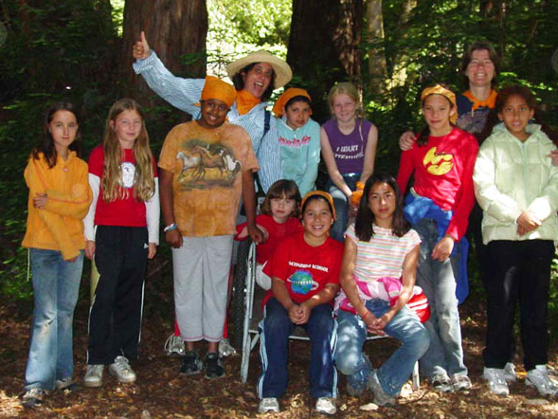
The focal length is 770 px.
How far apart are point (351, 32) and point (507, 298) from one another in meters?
4.04

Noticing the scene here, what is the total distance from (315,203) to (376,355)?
170 cm

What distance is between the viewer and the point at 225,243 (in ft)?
18.4

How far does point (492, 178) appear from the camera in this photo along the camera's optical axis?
5340 mm

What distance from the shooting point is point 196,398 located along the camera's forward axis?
17.4 ft

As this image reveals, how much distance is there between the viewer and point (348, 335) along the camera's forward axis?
521cm

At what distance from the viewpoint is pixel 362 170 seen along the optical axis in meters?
5.94

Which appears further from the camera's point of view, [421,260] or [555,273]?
[555,273]

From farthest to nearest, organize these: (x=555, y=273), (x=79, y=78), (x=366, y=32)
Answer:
1. (x=366, y=32)
2. (x=79, y=78)
3. (x=555, y=273)

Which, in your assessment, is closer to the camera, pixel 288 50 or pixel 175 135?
pixel 175 135

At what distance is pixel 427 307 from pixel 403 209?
706 millimetres

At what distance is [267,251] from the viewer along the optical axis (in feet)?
18.8

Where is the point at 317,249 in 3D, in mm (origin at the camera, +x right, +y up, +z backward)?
(271, -281, -5380)

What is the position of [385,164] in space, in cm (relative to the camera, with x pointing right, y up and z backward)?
(99, 42, -714)

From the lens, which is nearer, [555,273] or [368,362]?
[368,362]

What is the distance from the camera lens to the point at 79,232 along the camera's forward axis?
5136 mm

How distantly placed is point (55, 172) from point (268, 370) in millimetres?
1906

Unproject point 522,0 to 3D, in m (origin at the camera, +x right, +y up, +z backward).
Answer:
(2.33, 2.00, -7.33)

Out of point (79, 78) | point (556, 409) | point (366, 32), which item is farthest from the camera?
point (366, 32)

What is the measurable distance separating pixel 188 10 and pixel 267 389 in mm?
3698

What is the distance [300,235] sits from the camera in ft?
17.8

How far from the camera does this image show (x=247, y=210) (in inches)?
221

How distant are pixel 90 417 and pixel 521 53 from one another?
516 centimetres
